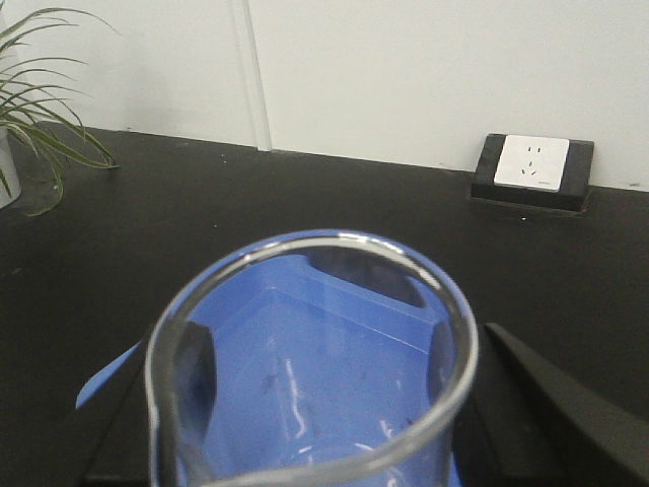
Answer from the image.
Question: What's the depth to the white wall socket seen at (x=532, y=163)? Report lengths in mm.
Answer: 717 millimeters.

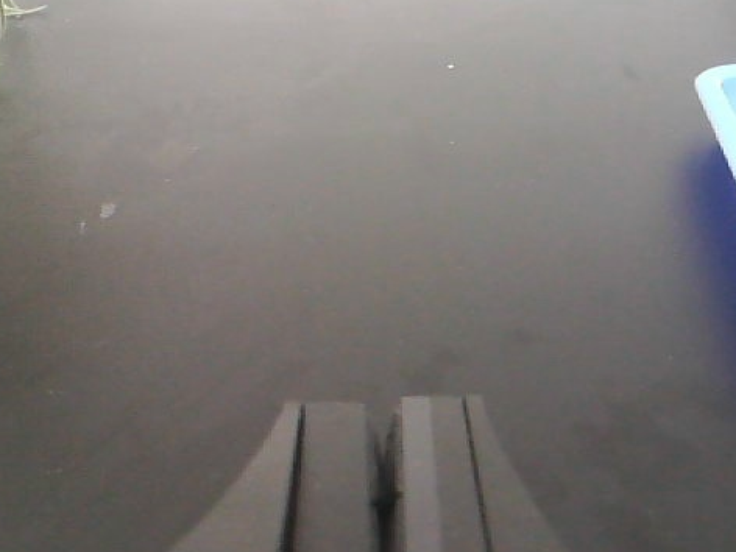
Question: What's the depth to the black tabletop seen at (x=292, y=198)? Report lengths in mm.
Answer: 420 millimeters.

